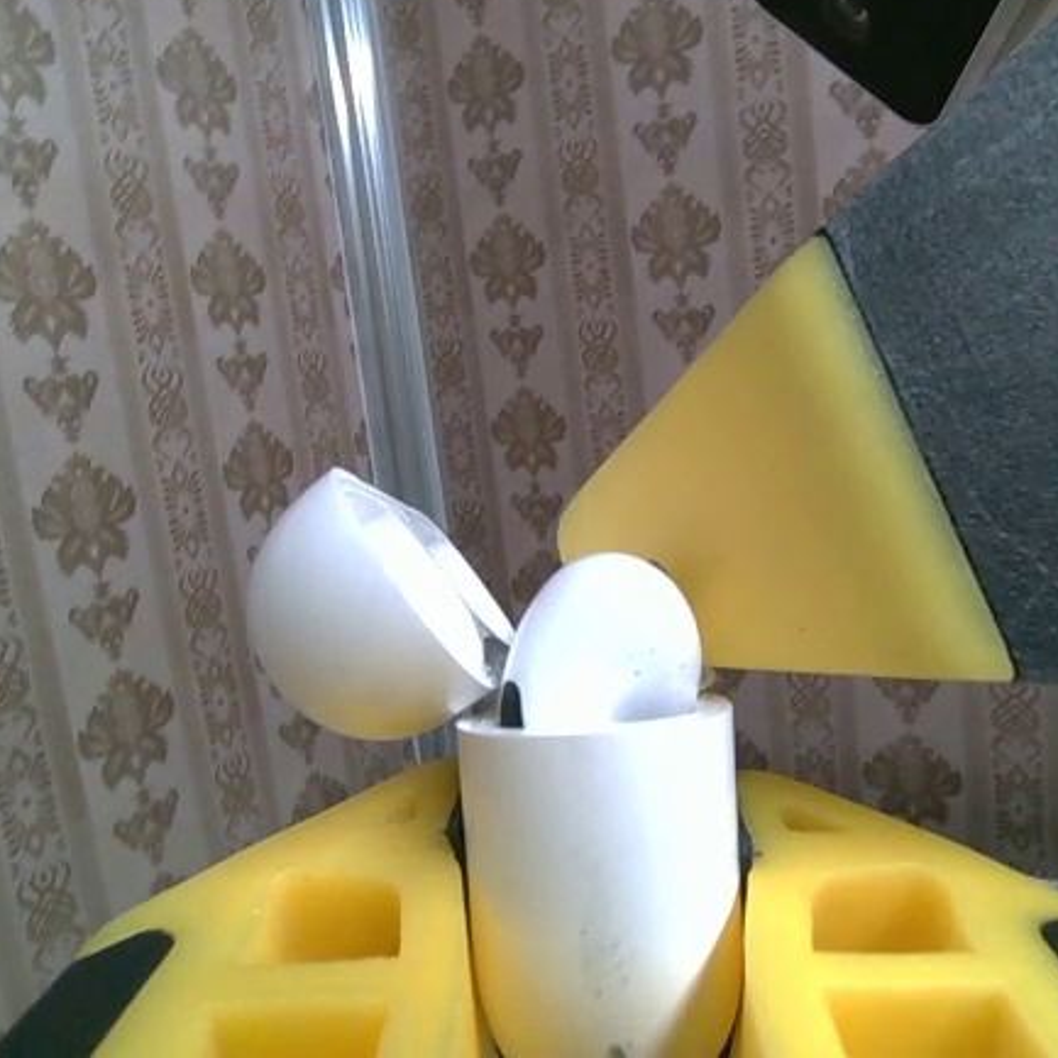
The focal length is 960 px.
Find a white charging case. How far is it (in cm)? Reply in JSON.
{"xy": [599, 863], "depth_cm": 6.4}
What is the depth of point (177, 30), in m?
0.632
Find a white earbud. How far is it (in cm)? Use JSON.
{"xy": [604, 638], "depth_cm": 7.2}
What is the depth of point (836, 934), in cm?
7.0
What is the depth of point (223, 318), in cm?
66.2
